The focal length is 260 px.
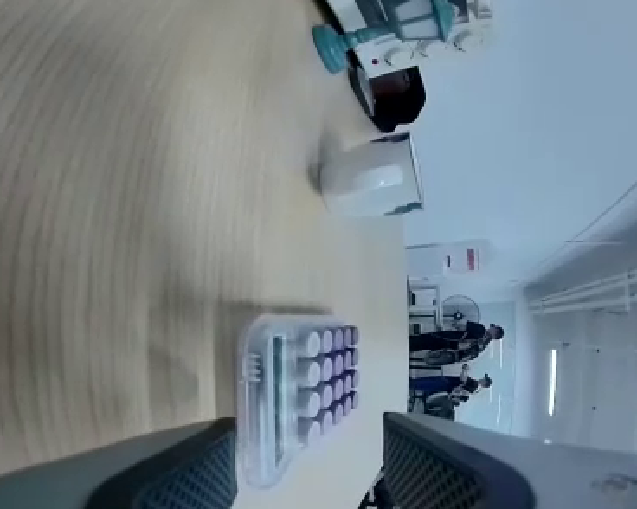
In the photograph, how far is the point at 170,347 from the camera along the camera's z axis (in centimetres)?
10.0

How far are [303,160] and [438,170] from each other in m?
1.199

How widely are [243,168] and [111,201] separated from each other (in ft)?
0.295

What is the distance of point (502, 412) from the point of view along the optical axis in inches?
162.33

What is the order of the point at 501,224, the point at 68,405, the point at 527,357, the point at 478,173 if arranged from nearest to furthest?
1. the point at 68,405
2. the point at 478,173
3. the point at 501,224
4. the point at 527,357

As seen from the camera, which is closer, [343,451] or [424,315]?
[343,451]

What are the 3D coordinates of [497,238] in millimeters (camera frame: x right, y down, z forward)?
(1573, -183, 2087)

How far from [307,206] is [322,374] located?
0.145 m

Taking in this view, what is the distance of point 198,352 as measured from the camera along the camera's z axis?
113mm

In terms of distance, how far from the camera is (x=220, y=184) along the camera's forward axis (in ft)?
0.470

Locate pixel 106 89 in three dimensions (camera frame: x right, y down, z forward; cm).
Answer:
(-8.7, -7.4, 8.4)

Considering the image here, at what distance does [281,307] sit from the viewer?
7.18 inches

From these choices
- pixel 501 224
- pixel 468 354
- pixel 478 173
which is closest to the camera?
pixel 478 173

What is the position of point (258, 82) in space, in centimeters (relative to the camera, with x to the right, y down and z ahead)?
(-4.5, -13.8, 18.9)

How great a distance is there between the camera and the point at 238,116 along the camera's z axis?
0.163 m

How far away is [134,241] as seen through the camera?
3.67 inches

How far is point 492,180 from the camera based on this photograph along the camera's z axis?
1.266 metres

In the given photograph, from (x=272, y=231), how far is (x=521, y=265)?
393.7 cm

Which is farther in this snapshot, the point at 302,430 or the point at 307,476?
the point at 307,476

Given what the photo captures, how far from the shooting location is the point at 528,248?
7.586ft

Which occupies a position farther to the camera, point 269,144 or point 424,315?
point 424,315

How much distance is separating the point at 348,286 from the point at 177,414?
0.795 feet

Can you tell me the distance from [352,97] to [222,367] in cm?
47.4
